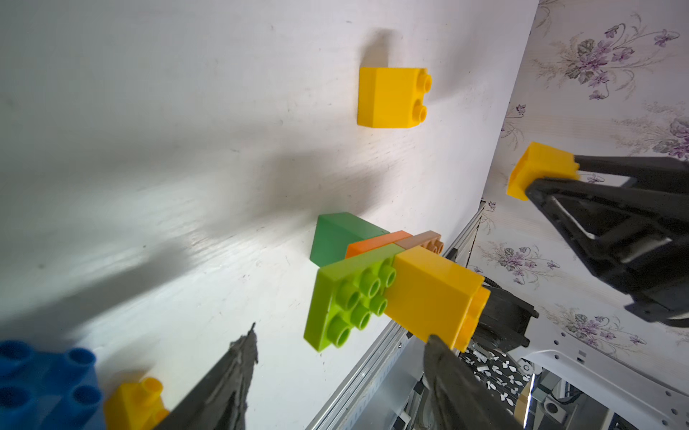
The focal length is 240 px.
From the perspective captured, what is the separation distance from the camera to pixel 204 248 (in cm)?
10.8

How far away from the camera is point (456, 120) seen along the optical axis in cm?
29.7

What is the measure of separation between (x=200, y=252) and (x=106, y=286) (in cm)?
3.1

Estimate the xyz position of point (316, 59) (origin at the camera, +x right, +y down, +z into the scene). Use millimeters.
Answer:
(-12, -71, 119)

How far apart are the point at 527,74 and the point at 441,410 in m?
0.668

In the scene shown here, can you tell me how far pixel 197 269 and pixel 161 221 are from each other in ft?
0.090

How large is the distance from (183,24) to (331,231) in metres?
0.113

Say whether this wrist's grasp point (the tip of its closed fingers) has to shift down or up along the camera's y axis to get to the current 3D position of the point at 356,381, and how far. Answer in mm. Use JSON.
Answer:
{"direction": "down", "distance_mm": 164}

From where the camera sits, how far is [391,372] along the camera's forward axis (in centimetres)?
44.7

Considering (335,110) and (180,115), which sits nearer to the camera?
(180,115)

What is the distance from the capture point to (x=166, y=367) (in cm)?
11.3

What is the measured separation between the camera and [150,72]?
7.6 centimetres

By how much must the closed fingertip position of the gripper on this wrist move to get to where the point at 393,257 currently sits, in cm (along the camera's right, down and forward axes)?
(2.7, -2.9, 2.7)

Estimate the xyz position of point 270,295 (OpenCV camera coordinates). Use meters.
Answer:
(-0.043, 0.048, 0.149)

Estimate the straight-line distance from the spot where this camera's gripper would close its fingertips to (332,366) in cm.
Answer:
18.9

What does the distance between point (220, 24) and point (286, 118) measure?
0.041 m

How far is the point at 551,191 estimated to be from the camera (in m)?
0.199

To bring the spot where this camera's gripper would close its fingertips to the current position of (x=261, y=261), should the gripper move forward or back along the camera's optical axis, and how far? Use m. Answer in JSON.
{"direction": "forward", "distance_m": 0.040}

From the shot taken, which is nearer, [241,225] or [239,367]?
[239,367]

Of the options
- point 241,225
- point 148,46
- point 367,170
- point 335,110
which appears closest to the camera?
point 148,46

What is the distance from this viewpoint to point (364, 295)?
0.365 ft

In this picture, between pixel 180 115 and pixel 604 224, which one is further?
pixel 604 224

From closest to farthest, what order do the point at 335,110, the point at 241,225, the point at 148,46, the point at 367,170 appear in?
1. the point at 148,46
2. the point at 241,225
3. the point at 335,110
4. the point at 367,170

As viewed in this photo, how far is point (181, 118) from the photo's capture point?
86 millimetres

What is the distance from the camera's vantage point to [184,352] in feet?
0.387

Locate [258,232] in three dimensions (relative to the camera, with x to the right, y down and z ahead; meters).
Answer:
(-0.043, 0.010, 0.127)

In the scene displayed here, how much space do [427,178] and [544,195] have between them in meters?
0.111
